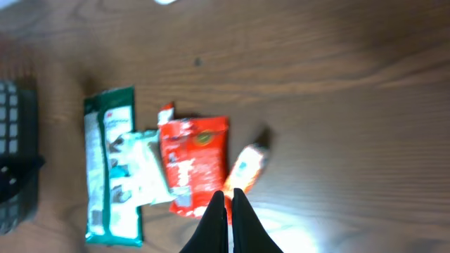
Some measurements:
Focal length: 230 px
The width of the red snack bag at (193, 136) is 98 mm.
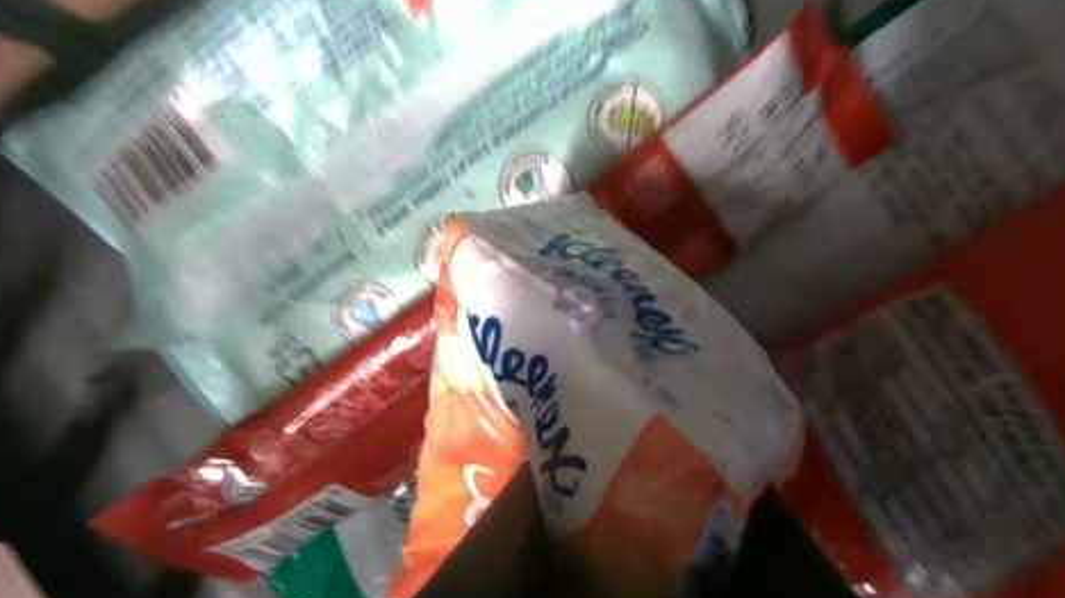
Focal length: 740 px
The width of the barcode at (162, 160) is 14 mm.
